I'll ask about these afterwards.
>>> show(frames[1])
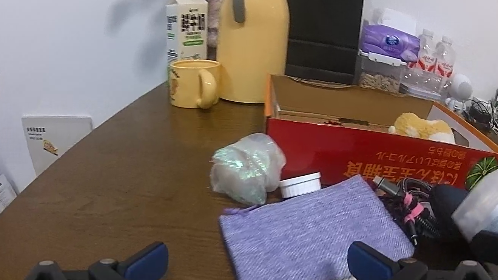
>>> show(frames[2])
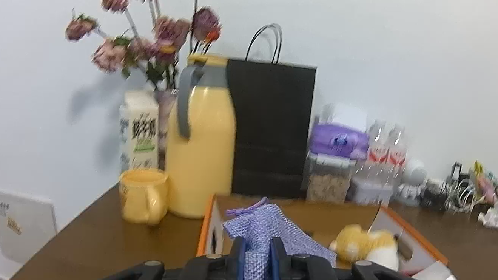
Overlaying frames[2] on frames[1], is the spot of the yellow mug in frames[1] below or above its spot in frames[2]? above
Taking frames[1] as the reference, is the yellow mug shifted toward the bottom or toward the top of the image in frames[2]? toward the bottom
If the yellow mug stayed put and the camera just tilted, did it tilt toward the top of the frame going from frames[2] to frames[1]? no
